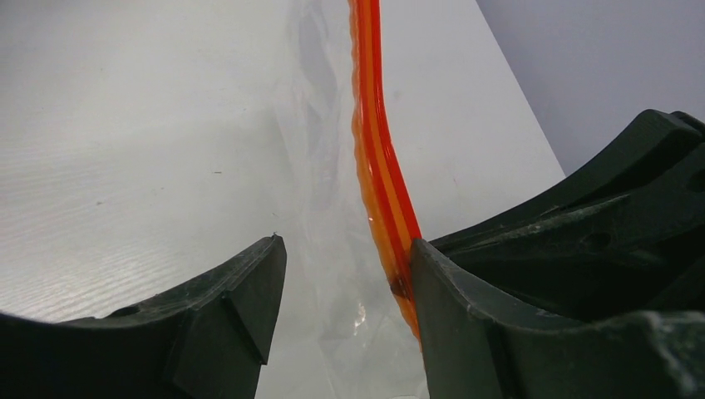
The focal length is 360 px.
In camera coordinates, pixel 101,76 has a depth of 11.6 in.
Pixel 558,254 has a depth from the camera of 5.0 in.
Seen from the camera, pixel 278,100 lies at a depth of 15.0 in.
